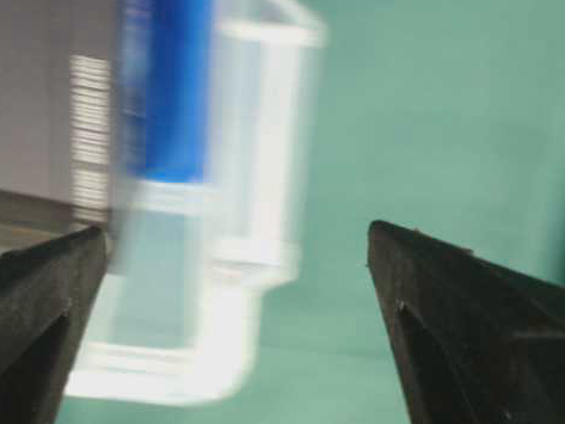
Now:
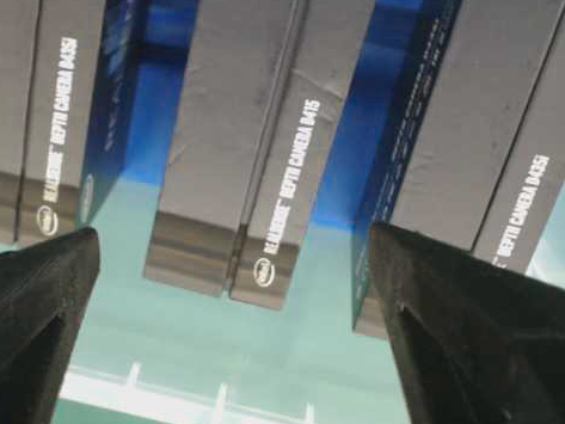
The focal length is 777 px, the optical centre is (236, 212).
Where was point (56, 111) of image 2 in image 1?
out of view
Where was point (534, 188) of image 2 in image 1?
[101, 90]
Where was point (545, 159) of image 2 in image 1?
[102, 60]
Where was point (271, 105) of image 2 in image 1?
out of view
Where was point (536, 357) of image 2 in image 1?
on the gripper
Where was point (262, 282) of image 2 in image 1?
out of view
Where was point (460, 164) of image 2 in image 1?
[25, 75]
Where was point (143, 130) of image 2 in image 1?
out of view
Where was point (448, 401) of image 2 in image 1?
on the gripper
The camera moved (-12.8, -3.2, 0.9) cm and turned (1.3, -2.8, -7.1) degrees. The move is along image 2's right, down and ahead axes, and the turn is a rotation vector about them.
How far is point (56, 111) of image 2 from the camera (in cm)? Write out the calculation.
Same point in image 1: out of view, so can't triangulate
Depth by eye ≈ 26.7 cm
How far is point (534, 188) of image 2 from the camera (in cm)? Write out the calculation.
Same point in image 1: (101, 90)
Lens distortion: small
Corrected for the turn = (101, 90) rotated by (-1.3, 2.8, 7.1) degrees = (155, 95)
Disparity in x = 155 - 534 = -379 px
Pixels from centre = 155 - 236 = -81 px
Depth = (focal length * move right - pixels from centre * move ahead) / disparity = (777 * (-12.8) - (-81) * 0.9) / (-379) = (-9945.6 - (-72.9)) / (-379) = -9872.7 / (-379) = 26.0 cm
